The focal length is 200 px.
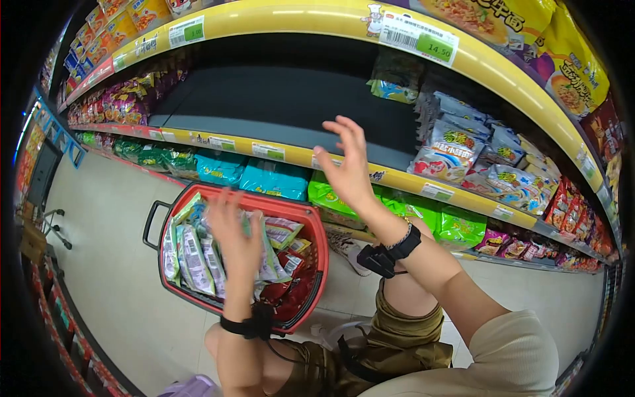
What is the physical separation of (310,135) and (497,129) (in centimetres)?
38.9

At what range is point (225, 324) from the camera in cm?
26.9

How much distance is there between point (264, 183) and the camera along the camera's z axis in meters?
0.571

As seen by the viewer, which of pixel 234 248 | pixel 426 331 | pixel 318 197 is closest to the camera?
pixel 234 248

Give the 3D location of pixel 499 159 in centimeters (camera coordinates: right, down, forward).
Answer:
(37.2, -8.3, 30.8)

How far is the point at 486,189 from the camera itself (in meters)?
0.331

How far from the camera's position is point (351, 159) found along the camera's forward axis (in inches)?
11.36

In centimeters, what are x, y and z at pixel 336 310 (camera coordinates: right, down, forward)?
(4.5, 43.1, 70.0)

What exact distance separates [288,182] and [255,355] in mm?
441

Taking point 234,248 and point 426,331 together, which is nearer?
point 234,248

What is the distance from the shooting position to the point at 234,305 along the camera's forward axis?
26.0 centimetres

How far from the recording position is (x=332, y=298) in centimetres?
72.0

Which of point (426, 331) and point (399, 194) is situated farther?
point (399, 194)

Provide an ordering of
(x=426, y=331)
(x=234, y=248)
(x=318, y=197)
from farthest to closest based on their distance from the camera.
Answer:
1. (x=318, y=197)
2. (x=426, y=331)
3. (x=234, y=248)

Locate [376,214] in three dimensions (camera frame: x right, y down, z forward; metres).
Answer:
(0.076, 0.024, 0.293)

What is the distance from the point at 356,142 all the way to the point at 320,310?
0.658 metres

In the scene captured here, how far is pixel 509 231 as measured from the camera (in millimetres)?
563

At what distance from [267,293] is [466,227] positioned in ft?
1.986

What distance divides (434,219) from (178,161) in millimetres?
869

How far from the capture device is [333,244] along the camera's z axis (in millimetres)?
774

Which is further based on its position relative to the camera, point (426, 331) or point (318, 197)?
point (318, 197)

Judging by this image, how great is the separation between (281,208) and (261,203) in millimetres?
53

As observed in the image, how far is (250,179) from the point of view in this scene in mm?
568
